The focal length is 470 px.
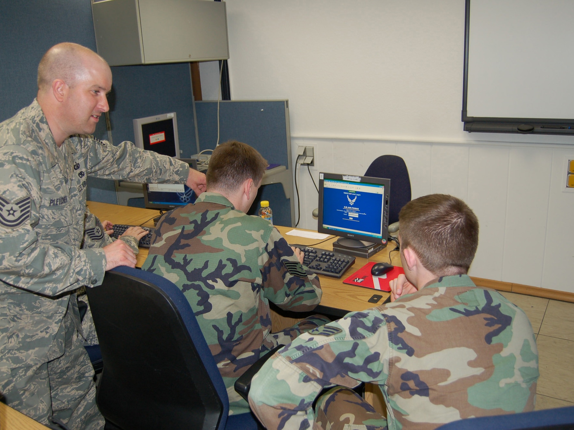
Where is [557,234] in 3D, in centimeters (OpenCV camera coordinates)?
(168, 12, 298)

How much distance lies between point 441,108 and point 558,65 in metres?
0.69

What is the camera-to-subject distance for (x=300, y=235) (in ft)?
7.89

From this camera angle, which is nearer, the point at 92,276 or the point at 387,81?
the point at 92,276

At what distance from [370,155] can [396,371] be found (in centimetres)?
266

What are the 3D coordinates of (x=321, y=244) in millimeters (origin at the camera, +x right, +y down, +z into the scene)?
(166, 142, 2283)

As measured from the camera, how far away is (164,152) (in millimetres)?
3642

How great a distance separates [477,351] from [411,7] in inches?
109

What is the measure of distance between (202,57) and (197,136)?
77 cm

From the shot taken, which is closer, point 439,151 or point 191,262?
point 191,262

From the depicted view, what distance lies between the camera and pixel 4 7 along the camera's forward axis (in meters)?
2.58

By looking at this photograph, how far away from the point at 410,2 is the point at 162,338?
280cm

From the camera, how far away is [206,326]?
1406 mm

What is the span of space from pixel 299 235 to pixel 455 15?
5.84ft

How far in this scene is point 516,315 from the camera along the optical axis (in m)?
0.99

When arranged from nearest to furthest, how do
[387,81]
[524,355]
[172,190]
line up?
1. [524,355]
2. [172,190]
3. [387,81]

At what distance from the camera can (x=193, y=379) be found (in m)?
1.25

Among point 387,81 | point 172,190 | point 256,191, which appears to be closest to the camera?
point 256,191

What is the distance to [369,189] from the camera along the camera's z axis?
2.09m

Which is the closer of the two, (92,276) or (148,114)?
(92,276)

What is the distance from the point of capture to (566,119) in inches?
110

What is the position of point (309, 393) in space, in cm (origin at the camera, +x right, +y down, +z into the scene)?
(5, 38, 100)

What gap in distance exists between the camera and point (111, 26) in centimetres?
302
